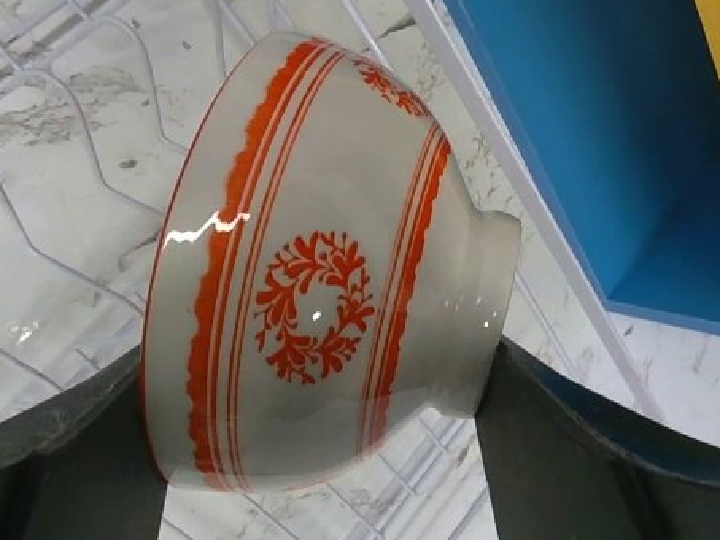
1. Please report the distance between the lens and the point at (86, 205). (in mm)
Approximately 257 mm.
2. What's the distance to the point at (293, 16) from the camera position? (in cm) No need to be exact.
Approximately 30 cm.
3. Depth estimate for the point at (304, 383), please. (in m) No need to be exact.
Approximately 0.11 m.
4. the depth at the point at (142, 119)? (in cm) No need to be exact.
Approximately 26 cm.
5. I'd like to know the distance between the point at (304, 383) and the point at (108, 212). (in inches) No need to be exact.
Approximately 7 in.
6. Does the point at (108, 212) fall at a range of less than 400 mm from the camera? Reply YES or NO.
YES.
